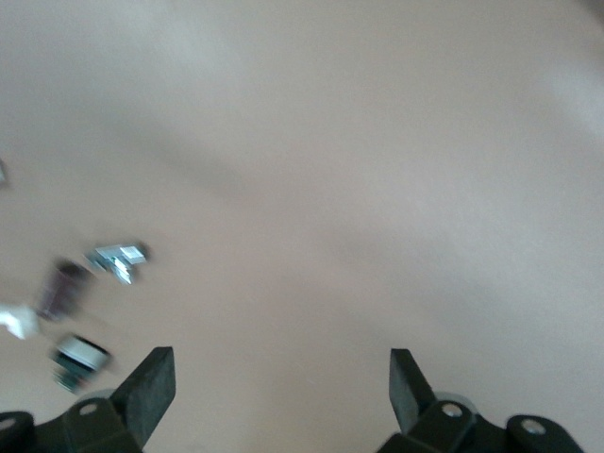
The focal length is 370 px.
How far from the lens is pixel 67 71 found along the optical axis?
14.42 inches

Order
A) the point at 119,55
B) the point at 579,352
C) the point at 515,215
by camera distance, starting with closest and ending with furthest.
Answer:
the point at 119,55 < the point at 515,215 < the point at 579,352

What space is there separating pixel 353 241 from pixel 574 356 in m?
0.307

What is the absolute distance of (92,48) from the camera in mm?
362

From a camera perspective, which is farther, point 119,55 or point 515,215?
point 515,215

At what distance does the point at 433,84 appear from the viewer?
1.215ft

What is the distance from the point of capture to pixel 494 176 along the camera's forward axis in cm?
39.0

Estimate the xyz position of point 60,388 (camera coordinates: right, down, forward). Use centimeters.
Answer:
(-29.9, 19.3, 44.4)

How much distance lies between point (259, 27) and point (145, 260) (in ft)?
0.897

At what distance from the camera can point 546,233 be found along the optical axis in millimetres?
404

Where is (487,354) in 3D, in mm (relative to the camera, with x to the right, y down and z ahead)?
(219, 149, 436)

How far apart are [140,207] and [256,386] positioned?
25.1cm

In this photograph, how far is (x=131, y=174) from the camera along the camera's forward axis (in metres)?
0.388

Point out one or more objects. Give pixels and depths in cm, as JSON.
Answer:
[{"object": "silvery metal fitting", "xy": [118, 260], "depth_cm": 38.9}]

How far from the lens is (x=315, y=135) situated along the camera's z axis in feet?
1.248

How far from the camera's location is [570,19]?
14.11 inches

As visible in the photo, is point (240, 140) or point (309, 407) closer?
point (240, 140)

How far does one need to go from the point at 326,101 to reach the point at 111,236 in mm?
275
